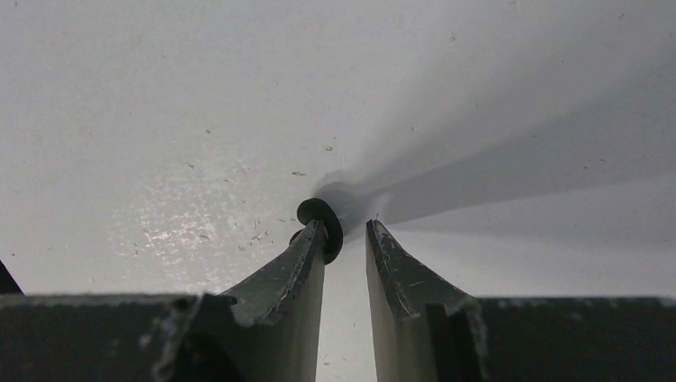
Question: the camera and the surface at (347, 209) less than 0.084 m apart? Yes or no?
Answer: No

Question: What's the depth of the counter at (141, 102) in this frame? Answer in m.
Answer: Approx. 0.165 m

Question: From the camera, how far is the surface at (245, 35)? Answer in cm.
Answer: Approx. 14.0 cm

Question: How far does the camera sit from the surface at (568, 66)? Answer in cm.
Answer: Approx. 11.4 cm

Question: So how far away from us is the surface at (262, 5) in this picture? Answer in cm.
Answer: Approx. 13.3 cm

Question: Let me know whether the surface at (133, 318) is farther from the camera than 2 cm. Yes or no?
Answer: Yes

